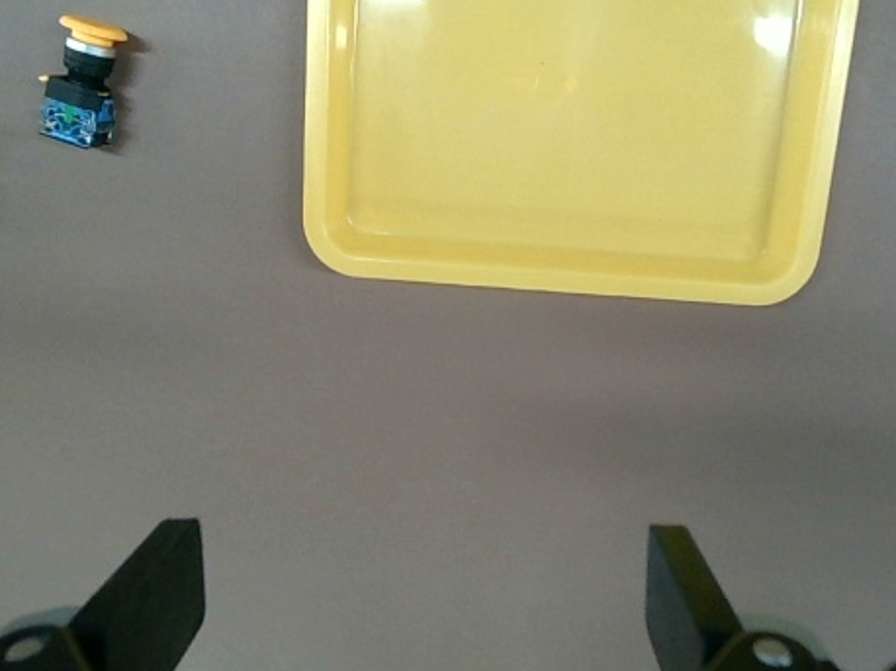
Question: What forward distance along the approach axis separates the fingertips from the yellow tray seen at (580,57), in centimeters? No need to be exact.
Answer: ~35 centimeters

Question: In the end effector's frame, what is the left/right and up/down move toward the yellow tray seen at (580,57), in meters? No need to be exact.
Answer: right: 0.08 meters / up: 0.16 meters

